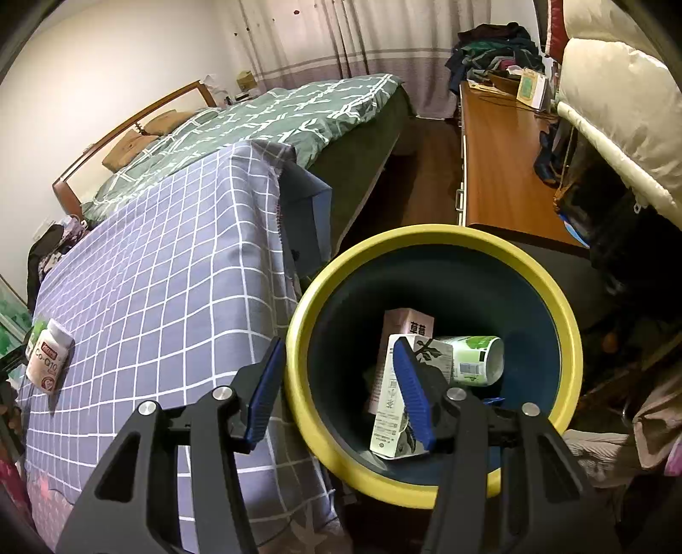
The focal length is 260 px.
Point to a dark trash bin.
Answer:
(567, 324)

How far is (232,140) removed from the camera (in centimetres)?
101.7

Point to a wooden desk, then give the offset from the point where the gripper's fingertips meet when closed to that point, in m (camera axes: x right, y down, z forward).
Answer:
(498, 171), offset (0.377, -0.291, 0.366)

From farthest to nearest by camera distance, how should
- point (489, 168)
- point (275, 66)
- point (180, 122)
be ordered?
point (275, 66)
point (180, 122)
point (489, 168)

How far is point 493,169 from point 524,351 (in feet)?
1.58

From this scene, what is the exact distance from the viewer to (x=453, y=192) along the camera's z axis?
1451 millimetres

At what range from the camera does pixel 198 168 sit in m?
0.31

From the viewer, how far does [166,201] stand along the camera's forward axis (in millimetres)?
296

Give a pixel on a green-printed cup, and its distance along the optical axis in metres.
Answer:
[475, 360], 0.232 metres

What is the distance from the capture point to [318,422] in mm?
156

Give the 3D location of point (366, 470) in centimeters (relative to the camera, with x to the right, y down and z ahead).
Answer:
(1.8, 11.8, 13.0)

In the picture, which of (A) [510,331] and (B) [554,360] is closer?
(B) [554,360]

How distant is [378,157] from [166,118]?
2.11 meters

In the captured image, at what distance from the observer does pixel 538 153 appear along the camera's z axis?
533mm

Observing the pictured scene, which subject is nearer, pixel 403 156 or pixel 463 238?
pixel 463 238

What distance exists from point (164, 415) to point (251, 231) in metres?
0.18

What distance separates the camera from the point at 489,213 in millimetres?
414

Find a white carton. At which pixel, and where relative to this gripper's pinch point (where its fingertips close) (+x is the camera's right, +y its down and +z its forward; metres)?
(394, 409), offset (0.049, 0.081, 0.082)

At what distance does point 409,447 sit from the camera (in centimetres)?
20.1

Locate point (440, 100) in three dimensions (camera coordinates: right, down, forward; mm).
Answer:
(1013, -1768, 2009)

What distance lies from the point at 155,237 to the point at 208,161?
136 millimetres

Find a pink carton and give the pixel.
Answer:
(405, 330)
